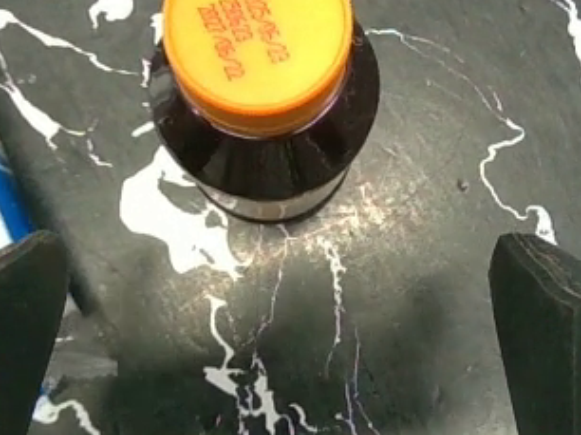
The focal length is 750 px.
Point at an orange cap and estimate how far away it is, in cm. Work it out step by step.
Position in the image: (255, 14)
Opposite edges: (164, 34), (350, 34)
Size in the image = 350 - 164 = 186 px
Actual size ≈ 2.7 cm
Distance = focal length × actual size / size in the image = 750 × 2.7 / 186 = 10.9 cm
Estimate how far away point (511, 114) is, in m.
0.211
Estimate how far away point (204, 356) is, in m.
0.196
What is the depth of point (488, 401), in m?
0.197
